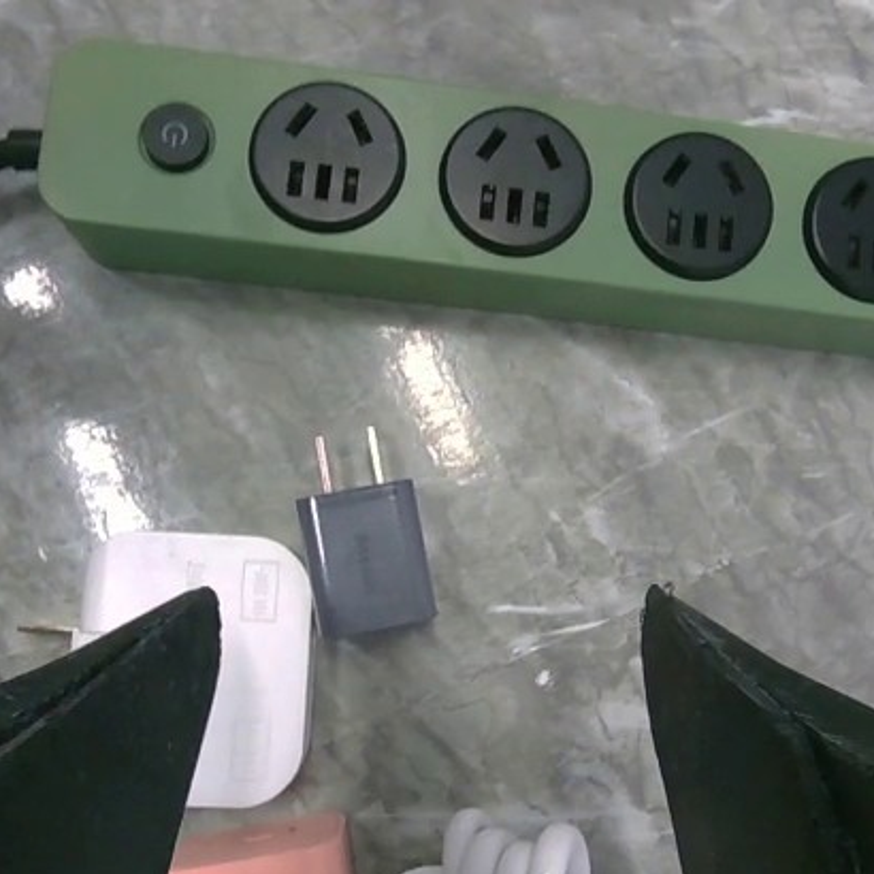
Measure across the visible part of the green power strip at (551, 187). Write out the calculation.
Actual span ≈ 5.1 cm
Opposite edges: (536, 314), (562, 100)
Span in the image = sqrt((562 - 536)^2 + (314 - 100)^2) = 216 px
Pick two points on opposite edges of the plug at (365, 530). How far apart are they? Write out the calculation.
Actual span ≈ 2.6 cm
Opposite edges: (305, 542), (418, 521)
Span in the image = sqrt((418 - 305)^2 + (542 - 521)^2) = 115 px
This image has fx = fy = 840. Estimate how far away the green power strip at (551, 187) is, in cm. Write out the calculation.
Distance from the camera = focal length * actual span / span in the image = 840 * 5.1 / 216 = 19.8 cm
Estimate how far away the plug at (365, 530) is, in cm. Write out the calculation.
Distance from the camera = focal length * actual span / span in the image = 840 * 2.6 / 115 = 19.0 cm
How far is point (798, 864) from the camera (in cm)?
7.8
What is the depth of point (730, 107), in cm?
23.6
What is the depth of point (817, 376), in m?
0.232
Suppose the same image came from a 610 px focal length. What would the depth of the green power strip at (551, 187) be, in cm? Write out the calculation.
Distance from the camera = focal length * actual span / span in the image = 610 * 5.1 / 216 = 14.4 cm
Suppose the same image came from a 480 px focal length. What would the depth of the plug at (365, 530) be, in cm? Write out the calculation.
Distance from the camera = focal length * actual span / span in the image = 480 * 2.6 / 115 = 10.9 cm
